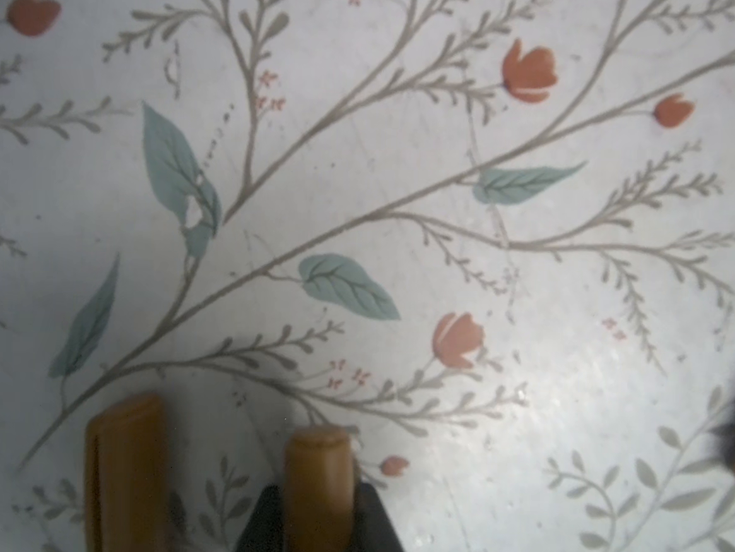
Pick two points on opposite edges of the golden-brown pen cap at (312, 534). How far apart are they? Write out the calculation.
Actual size ≈ 1.3 cm
Opposite edges: (284, 534), (352, 536)
Size in the image = sqrt((352 - 284)^2 + (536 - 534)^2) = 68 px
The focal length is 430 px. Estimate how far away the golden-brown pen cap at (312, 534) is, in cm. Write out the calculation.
Distance from the camera = focal length * actual size / size in the image = 430 * 1.3 / 68 = 8.2 cm
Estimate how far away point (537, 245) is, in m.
0.090
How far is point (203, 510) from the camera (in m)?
0.095
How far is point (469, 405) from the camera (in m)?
0.094
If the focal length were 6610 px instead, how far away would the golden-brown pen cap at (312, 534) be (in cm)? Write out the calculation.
Distance from the camera = focal length * actual size / size in the image = 6610 * 1.3 / 68 = 126.4 cm
